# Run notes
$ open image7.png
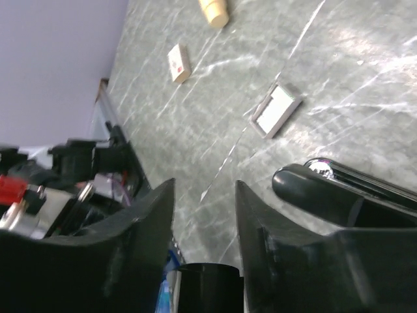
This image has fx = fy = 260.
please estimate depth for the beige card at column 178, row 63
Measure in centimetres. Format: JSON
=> {"answer_cm": 40.5}
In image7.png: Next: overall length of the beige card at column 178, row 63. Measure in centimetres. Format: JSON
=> {"answer_cm": 5.8}
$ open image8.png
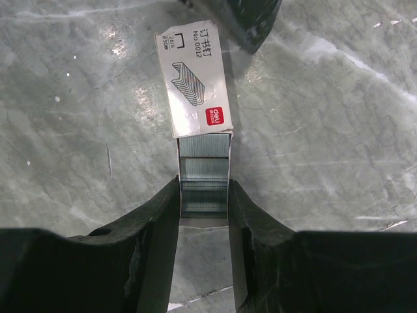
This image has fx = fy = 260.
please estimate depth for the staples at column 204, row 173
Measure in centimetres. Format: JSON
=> {"answer_cm": 14.1}
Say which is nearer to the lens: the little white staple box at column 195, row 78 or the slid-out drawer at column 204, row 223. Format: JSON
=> {"answer": "little white staple box"}
